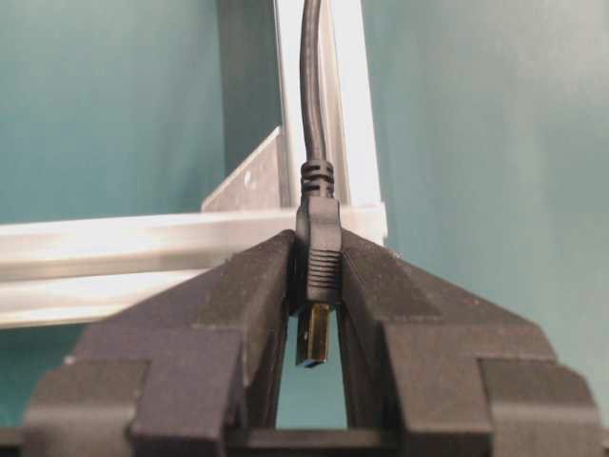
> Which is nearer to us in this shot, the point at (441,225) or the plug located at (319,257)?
The plug located at (319,257)
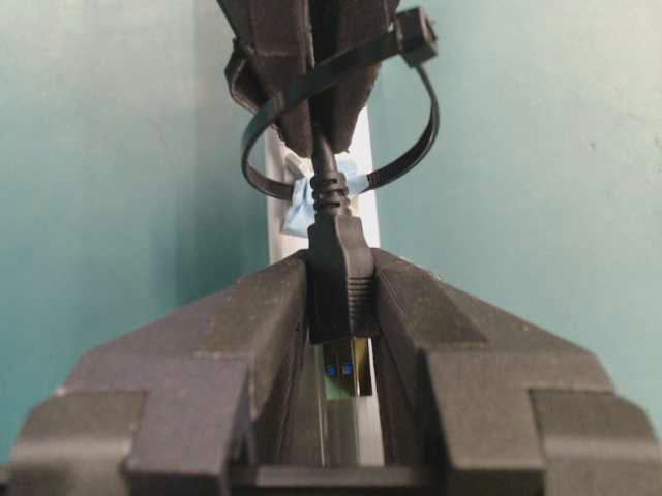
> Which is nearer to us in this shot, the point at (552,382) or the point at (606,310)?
The point at (552,382)
